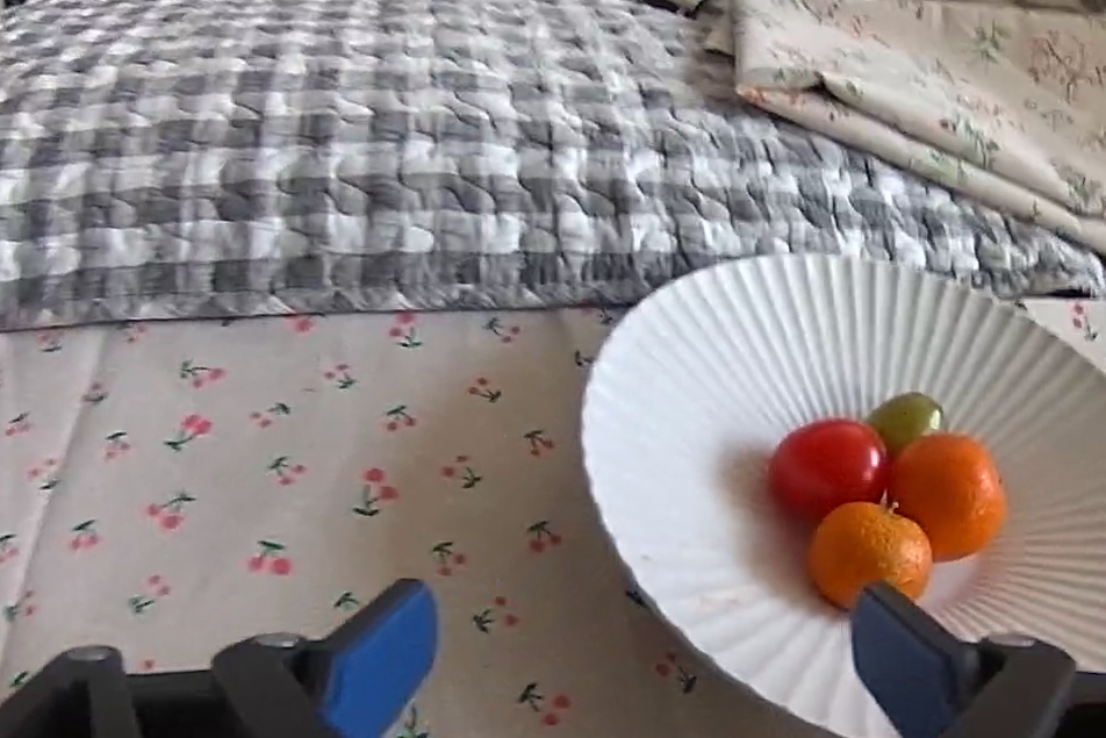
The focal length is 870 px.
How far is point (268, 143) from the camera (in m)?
0.330
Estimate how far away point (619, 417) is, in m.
0.265
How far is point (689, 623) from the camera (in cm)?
21.0
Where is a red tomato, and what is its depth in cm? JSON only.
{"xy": [833, 463], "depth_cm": 26.8}
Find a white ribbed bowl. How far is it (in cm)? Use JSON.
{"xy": [744, 352], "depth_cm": 31.3}
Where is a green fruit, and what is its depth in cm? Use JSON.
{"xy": [911, 415], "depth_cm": 29.4}
